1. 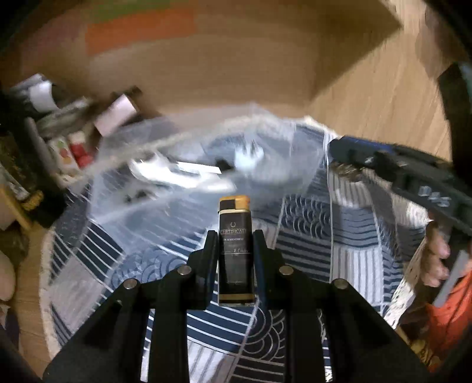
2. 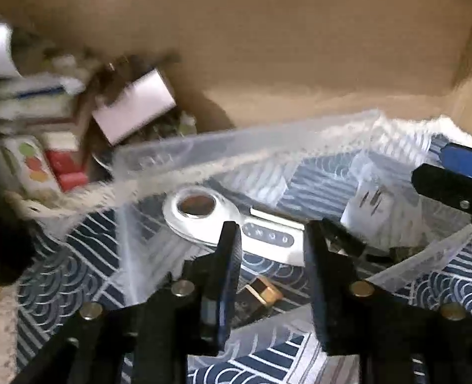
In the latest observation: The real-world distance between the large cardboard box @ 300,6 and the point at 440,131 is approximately 11.2 inches.
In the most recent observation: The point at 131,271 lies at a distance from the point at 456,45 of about 19.6 inches.
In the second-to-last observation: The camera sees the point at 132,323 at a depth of 1.9 inches.
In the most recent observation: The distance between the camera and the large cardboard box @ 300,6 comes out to 10.9 inches.
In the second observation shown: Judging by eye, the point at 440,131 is 14.8 inches from the camera.
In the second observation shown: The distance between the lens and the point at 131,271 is 6.2 inches.
